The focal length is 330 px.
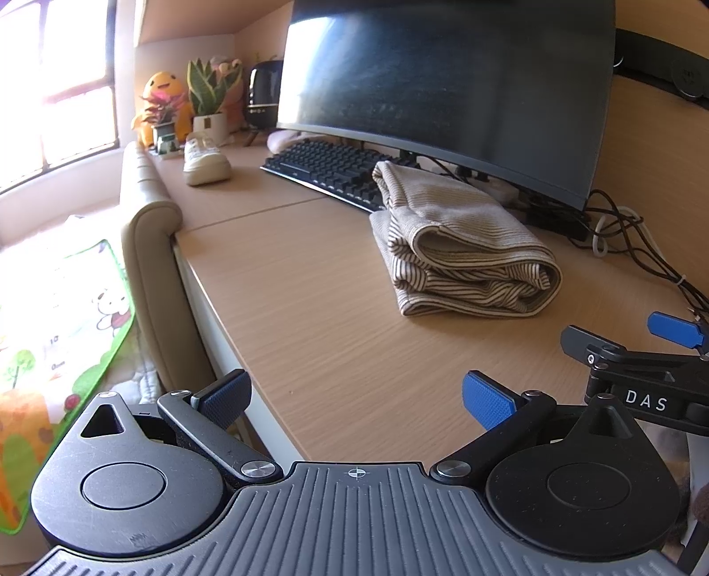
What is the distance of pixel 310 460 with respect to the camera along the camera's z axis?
0.556ft

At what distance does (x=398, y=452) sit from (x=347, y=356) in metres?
0.09

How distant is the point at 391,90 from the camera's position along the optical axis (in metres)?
0.46

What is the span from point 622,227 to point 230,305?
1.638 feet

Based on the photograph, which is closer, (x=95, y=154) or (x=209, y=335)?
(x=209, y=335)

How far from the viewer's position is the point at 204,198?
0.54 metres

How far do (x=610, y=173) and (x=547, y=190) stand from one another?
228mm

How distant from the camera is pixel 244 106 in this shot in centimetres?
114.3

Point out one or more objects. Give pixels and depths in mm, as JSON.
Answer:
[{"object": "desk", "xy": [310, 310], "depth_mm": 283}]

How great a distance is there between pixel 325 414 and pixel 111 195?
288.7 cm

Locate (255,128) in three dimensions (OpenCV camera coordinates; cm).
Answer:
(-37.3, -59.0, 105.5)

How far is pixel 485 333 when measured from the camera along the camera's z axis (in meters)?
0.26

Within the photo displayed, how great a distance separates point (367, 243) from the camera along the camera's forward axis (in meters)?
0.39

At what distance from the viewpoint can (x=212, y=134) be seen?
106.4 cm

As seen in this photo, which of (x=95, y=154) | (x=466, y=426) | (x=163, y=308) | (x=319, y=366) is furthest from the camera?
(x=95, y=154)

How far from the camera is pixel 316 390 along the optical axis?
212 millimetres

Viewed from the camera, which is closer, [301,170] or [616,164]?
[616,164]

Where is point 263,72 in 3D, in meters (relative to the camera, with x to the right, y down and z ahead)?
(-0.314, -0.727, 0.890)
